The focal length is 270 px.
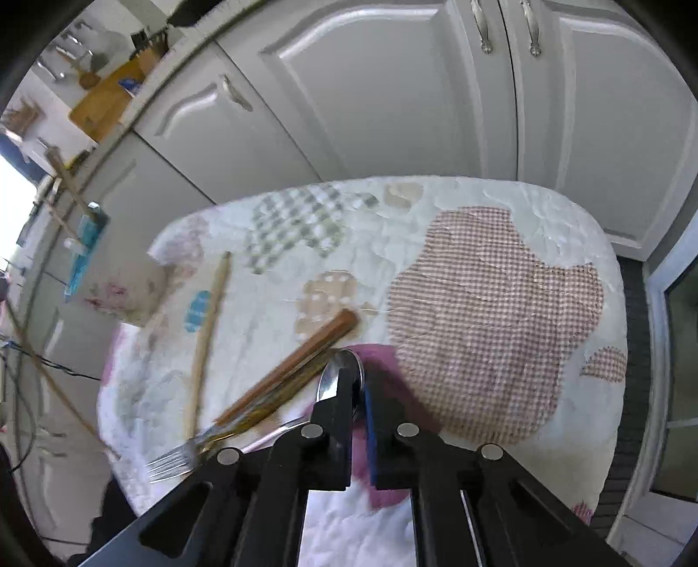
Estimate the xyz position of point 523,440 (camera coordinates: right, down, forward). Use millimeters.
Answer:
(76, 58, 91)

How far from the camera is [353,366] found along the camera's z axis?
12.0 cm

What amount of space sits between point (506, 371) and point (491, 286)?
44mm

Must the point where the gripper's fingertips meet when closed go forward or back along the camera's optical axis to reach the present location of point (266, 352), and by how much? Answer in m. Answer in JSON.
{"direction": "forward", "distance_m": 0.040}

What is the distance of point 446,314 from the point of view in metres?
0.131

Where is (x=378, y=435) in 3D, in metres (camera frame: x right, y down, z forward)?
(0.008, 0.039, 0.076)

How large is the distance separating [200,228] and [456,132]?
0.432 meters

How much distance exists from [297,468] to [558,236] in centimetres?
16.8

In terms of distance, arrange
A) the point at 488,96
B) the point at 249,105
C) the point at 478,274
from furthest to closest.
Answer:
the point at 249,105
the point at 488,96
the point at 478,274

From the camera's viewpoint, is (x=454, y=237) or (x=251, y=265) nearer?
(x=454, y=237)

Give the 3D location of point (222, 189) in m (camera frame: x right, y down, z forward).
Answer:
(-0.404, -0.377, 0.711)

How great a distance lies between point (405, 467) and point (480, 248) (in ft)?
0.392

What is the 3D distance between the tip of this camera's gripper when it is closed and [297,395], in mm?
39

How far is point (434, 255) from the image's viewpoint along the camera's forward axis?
5.74 inches

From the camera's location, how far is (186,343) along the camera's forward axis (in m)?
0.211

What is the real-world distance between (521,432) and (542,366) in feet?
0.105

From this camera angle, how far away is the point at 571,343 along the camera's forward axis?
96 mm

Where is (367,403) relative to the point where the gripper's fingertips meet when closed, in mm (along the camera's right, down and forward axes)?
(5, -2, -36)

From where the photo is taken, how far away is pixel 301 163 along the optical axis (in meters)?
0.553

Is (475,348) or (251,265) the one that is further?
(251,265)

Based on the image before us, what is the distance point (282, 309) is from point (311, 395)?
6.3 centimetres

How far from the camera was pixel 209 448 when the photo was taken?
6.17 inches

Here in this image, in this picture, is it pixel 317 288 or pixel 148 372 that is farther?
pixel 148 372

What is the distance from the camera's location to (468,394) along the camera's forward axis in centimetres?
11.2

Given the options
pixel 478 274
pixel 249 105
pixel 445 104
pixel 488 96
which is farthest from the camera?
pixel 249 105

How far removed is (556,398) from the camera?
0.091 metres

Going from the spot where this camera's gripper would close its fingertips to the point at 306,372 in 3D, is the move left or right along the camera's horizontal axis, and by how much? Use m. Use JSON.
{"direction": "left", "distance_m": 0.027}
